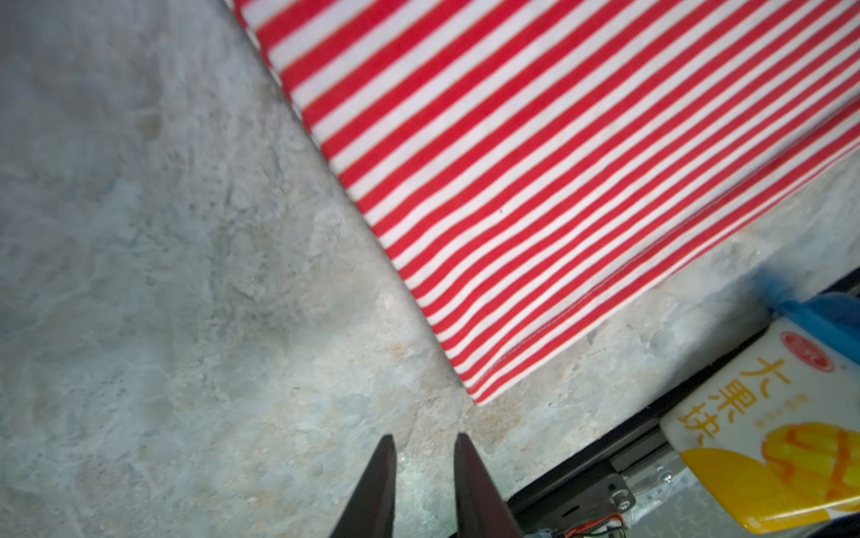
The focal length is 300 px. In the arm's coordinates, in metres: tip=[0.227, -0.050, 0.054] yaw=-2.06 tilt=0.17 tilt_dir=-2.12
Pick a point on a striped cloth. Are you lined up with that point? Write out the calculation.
Striped cloth: at (551, 144)
Spot straight below the gripper: (401, 339)
Gap right in the image ≈ 0.058 m
Gap up in the image ≈ 0.077 m
Image right, in the arm's axes = (cos(yaw), sin(yaw)) = (cos(-2.06), sin(-2.06)) = (-0.470, -0.883)
Image up, in the arm's axes = (-sin(yaw), cos(yaw)) = (0.883, -0.470)
Move = gap right × image right + gap up × image up = 0.058 × (-0.470, -0.883) + 0.077 × (0.883, -0.470) = (0.041, -0.087) m
Target = tip + move = (0.227, -0.050) + (0.041, -0.087) = (0.268, -0.137) m
Distance to move = √(0.041² + (-0.087)²) = 0.096 m
Lined up (within 0.02 m)? 0.096 ≥ 0.02, so no
